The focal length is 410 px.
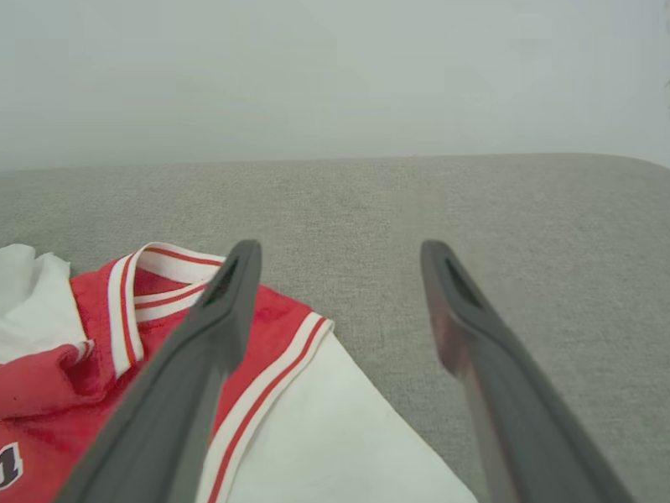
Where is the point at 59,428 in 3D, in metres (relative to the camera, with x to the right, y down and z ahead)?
(-0.133, 0.086, 0.199)

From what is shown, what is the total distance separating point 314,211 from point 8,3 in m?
0.488

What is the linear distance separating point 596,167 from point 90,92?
619 millimetres

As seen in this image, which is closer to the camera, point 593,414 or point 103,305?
point 593,414

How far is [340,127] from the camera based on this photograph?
55.9 centimetres

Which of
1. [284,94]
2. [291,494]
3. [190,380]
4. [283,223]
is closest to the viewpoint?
[190,380]

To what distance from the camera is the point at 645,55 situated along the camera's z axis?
491mm

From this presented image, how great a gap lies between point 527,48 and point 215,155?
0.439m

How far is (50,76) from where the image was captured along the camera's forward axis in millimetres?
526

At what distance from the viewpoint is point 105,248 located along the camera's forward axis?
30.9 centimetres

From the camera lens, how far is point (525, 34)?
480 mm

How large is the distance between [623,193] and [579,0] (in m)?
0.268

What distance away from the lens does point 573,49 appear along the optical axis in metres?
0.490

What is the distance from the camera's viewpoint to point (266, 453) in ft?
0.634

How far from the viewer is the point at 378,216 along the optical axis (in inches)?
12.83

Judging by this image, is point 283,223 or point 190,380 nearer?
point 190,380

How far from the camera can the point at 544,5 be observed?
1.507ft

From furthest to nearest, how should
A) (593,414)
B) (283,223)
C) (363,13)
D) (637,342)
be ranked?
1. (363,13)
2. (283,223)
3. (637,342)
4. (593,414)

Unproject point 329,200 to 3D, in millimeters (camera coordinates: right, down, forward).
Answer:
(-4, -44, 349)

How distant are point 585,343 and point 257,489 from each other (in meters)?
0.190

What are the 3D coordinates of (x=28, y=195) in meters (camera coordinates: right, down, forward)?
(-0.295, -0.054, 0.386)

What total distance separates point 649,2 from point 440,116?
0.271 metres
